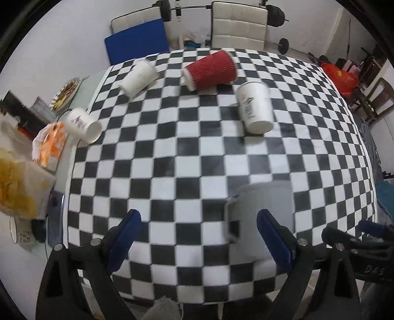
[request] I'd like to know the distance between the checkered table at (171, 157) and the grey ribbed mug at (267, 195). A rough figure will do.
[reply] The distance is about 18 cm.
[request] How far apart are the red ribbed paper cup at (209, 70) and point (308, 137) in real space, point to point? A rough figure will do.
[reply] It's about 27 cm.
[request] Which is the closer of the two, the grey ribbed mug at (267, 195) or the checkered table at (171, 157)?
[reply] Looks like the grey ribbed mug.
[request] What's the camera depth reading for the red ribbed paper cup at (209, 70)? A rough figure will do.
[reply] The camera is 28 cm from the red ribbed paper cup at (209, 70).
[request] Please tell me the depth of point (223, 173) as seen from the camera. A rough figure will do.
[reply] Around 26 cm.
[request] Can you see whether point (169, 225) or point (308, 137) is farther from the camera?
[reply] Probably point (308, 137).
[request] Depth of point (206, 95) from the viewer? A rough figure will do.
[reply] The depth is 32 cm.
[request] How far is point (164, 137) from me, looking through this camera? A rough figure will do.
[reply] It's 29 cm away.
